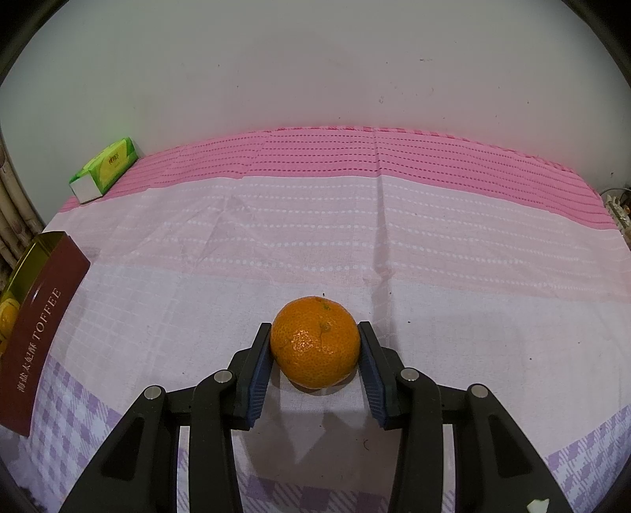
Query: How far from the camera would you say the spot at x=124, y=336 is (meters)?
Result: Measured from the camera, the spot at x=124, y=336 is 0.129 meters away.
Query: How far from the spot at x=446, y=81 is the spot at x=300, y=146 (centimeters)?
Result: A string stretched from the spot at x=300, y=146 to the spot at x=446, y=81 would measure 23.9 centimeters.
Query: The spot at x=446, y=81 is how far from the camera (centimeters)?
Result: Seen from the camera, the spot at x=446, y=81 lies at a depth of 23.1 centimeters.
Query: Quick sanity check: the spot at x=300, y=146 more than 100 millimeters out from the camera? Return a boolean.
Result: true
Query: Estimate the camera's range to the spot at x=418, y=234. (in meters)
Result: From the lens, the spot at x=418, y=234 is about 0.168 meters away.
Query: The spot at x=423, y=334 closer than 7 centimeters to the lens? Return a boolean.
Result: false
